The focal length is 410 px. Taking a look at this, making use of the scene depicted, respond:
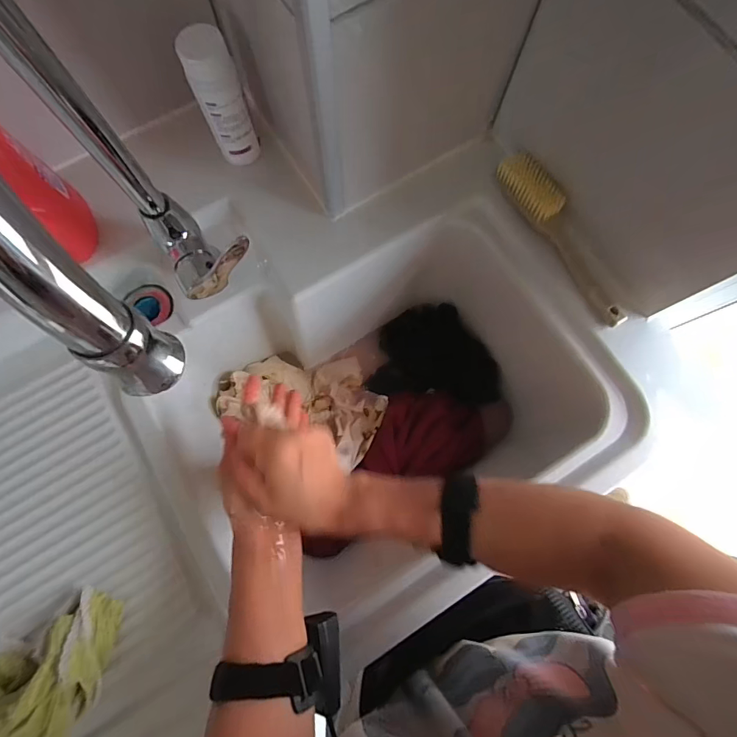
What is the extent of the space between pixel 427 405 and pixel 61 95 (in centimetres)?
49.8

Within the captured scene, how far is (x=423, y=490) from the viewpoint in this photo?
1.072ft

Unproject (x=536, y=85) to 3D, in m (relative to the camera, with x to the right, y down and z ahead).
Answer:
(0.180, -0.303, 0.436)

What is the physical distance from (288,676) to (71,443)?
0.353m

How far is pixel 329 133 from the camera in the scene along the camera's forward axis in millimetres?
355

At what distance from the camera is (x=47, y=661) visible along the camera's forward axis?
361mm

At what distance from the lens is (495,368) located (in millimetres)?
623

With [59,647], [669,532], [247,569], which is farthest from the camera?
[59,647]

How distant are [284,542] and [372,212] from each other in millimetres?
372

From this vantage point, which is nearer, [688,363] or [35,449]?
[35,449]

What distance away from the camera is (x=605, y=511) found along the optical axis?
260 millimetres

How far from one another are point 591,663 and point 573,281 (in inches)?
14.37

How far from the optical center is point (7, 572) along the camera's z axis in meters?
0.418

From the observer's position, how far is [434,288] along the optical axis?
1.968 ft

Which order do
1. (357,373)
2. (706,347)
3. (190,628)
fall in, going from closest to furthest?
(190,628), (357,373), (706,347)

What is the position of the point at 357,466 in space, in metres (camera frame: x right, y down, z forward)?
(-0.015, 0.139, 0.580)

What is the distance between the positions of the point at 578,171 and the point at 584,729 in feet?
1.559

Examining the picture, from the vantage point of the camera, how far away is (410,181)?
1.577 feet

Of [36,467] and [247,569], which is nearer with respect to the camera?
[247,569]

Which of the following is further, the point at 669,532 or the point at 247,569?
the point at 247,569

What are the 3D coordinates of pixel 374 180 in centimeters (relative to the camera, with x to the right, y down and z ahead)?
(0.7, -21.6, 46.9)

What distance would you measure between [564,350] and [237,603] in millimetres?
421

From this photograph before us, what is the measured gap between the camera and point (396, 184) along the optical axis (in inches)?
18.86
